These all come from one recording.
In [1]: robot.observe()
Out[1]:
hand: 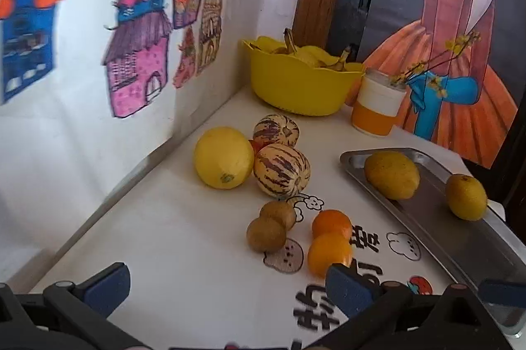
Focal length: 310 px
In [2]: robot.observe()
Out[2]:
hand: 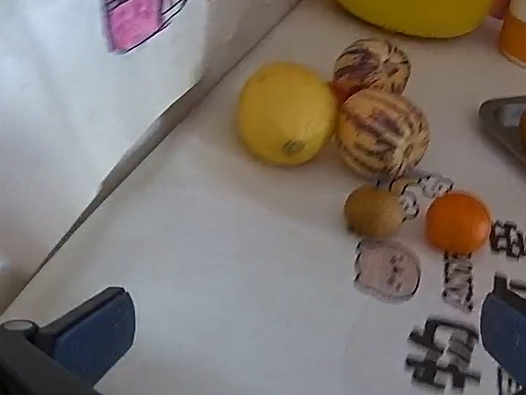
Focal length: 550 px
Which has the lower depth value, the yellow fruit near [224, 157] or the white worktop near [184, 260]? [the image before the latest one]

The white worktop.

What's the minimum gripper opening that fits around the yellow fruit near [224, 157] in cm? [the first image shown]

5.4cm.

